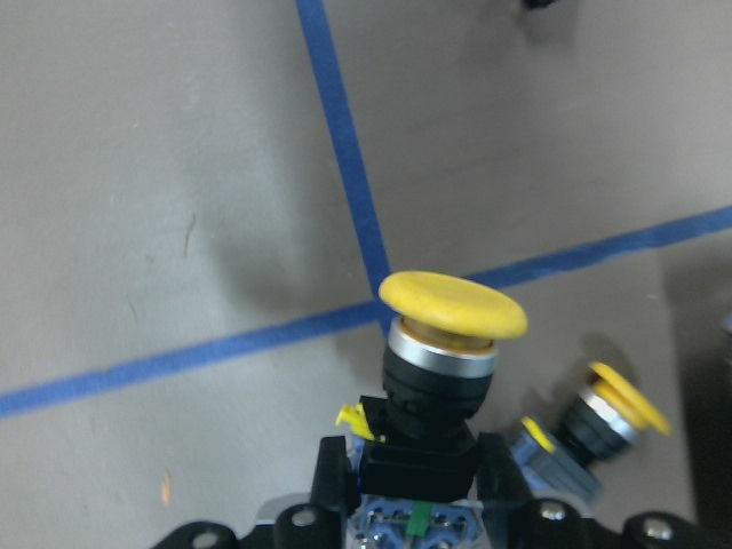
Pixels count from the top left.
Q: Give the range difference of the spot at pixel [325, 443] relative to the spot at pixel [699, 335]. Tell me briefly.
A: Close to -9.2 cm.
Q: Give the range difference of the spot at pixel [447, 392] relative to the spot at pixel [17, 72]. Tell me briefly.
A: Close to -5.9 cm.
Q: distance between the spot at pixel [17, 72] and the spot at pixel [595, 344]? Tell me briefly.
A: roughly 25.8 cm
